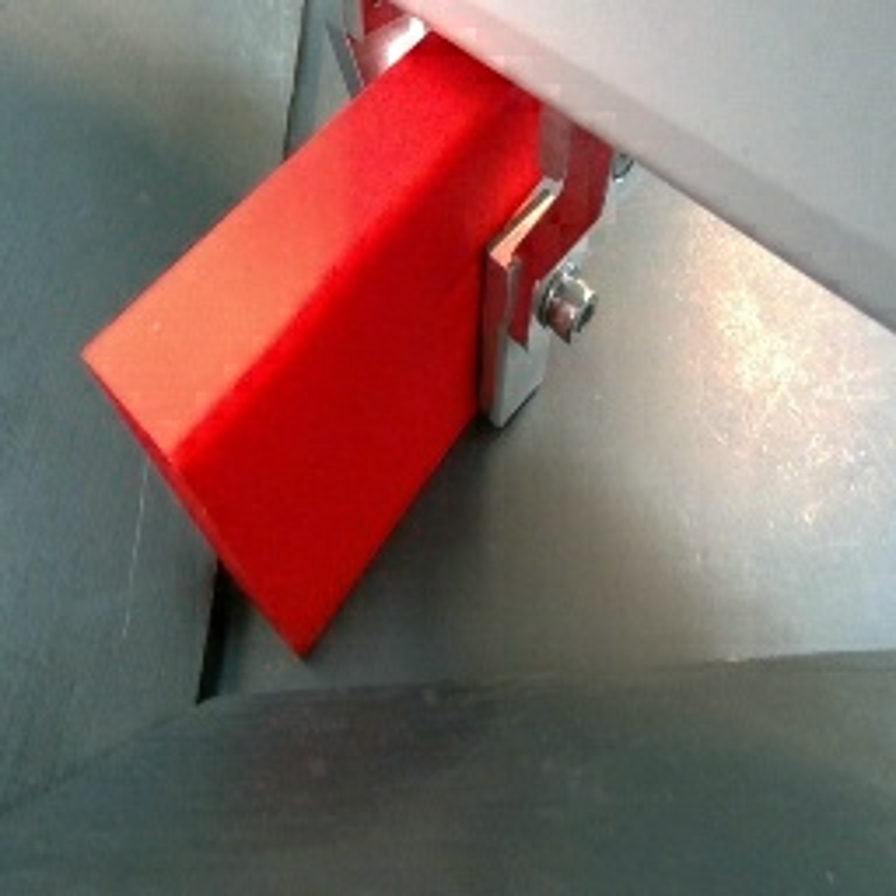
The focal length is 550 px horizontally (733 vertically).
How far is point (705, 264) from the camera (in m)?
0.165
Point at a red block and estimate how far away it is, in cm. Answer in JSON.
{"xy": [299, 376], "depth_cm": 8.3}
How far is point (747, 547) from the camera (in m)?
0.125
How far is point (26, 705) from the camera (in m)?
0.090
